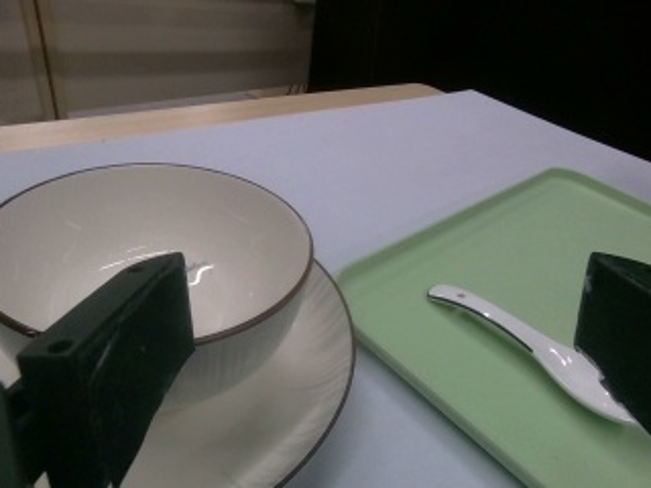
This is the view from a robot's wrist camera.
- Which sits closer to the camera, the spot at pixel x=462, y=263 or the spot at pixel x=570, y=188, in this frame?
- The spot at pixel x=462, y=263.
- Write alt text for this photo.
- A white bowl on a plate sits beside a green tray holding a white spoon.
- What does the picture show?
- Dark gripper fingers frame a table with a dark-rimmed white bowl on a plate and a white spoon on a green tray.
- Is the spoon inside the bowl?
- No, it's on the green tray.
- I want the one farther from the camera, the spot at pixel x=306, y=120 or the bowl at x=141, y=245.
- The spot at pixel x=306, y=120.
